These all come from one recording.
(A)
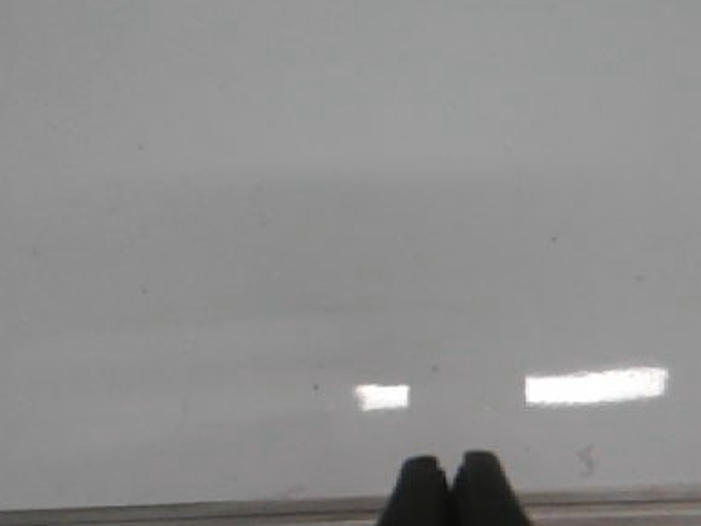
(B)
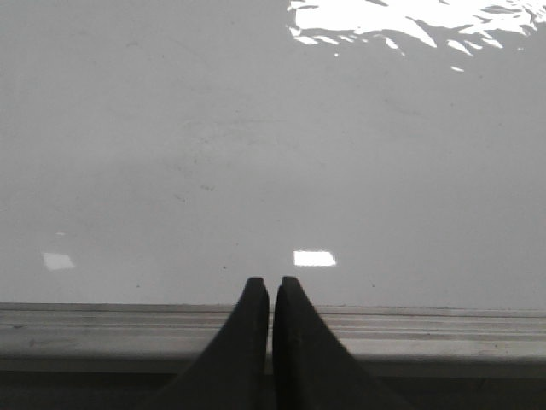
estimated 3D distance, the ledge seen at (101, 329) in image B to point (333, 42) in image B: 16 cm
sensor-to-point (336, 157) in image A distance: 18 cm
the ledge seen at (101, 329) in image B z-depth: 17 cm
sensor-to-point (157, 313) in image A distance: 18 cm
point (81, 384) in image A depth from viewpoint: 18 cm
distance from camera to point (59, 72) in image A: 18 cm
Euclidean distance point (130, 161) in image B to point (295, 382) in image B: 14 cm
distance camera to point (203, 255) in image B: 18 cm
